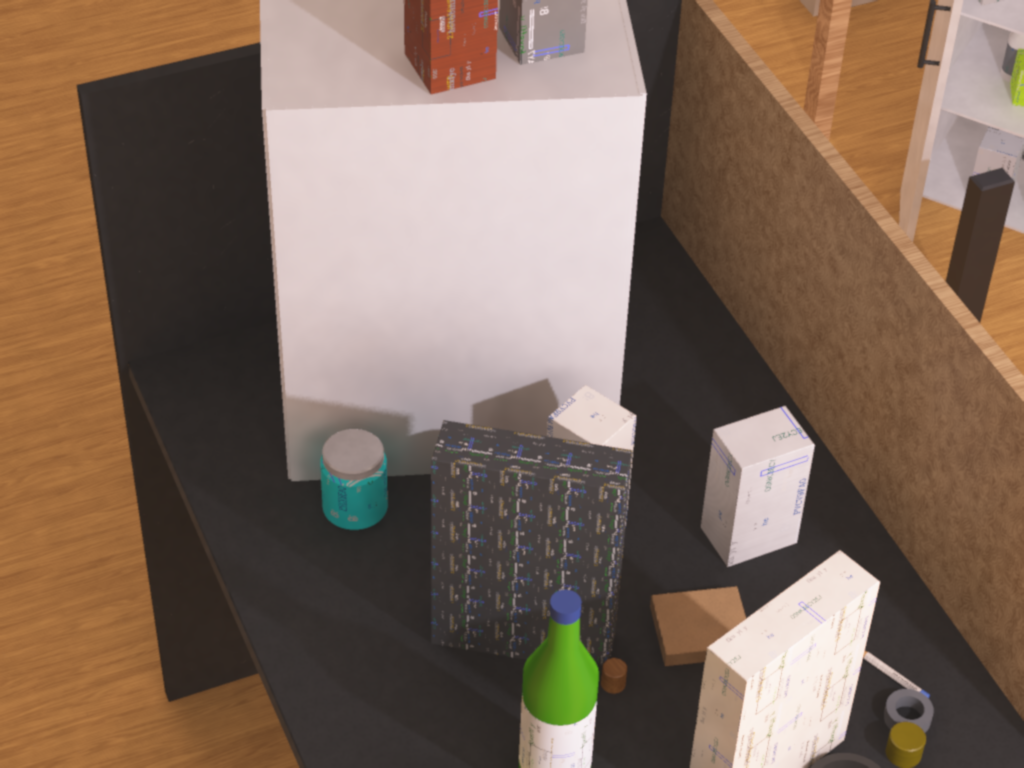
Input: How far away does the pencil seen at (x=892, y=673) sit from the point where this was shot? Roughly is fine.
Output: 2.4 meters
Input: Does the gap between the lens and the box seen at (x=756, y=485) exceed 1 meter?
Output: Yes
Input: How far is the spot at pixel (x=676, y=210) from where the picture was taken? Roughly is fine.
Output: 2.9 meters
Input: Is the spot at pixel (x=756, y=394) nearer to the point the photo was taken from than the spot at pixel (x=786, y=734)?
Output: No
